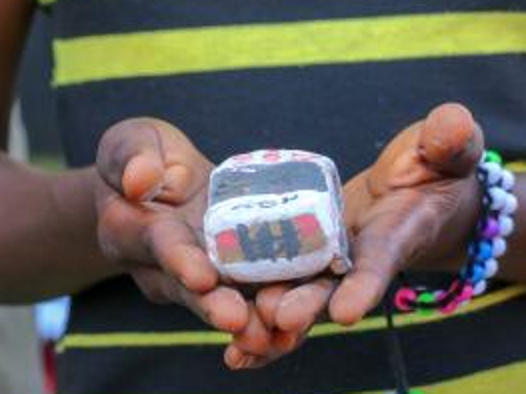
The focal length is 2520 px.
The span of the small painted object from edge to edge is 6 cm.
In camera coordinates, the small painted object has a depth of 116 cm.
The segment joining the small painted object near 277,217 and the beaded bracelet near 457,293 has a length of 18 cm.
